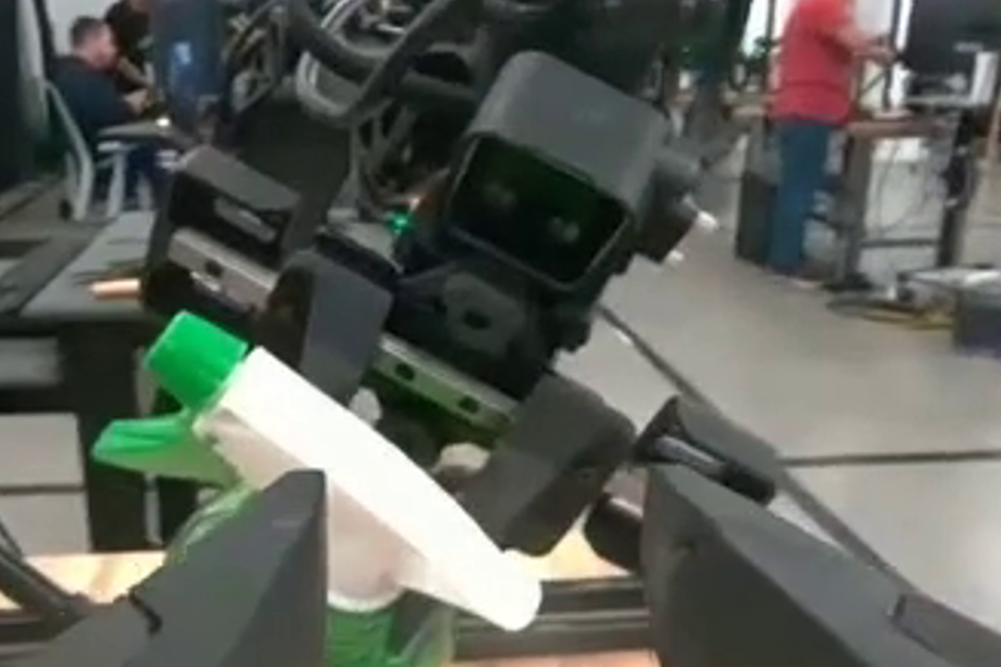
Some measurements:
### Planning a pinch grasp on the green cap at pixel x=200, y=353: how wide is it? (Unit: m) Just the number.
0.015

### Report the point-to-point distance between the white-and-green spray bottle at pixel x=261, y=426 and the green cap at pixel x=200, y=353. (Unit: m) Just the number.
0.018

